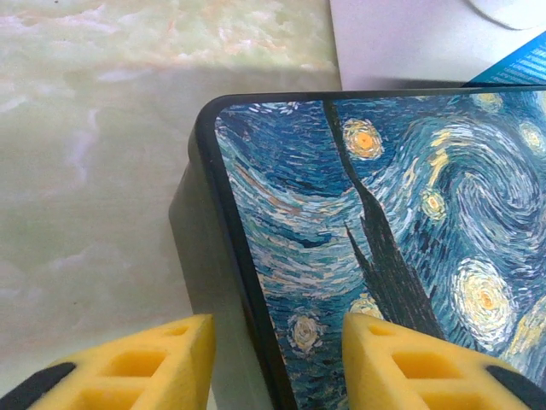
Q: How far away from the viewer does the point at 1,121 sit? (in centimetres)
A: 15.3
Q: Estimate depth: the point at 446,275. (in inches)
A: 4.6
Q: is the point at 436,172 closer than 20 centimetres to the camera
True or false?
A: True.
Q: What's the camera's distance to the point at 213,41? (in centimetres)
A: 21.7
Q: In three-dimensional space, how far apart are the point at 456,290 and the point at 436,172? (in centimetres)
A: 4.5
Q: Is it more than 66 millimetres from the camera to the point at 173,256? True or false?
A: True.
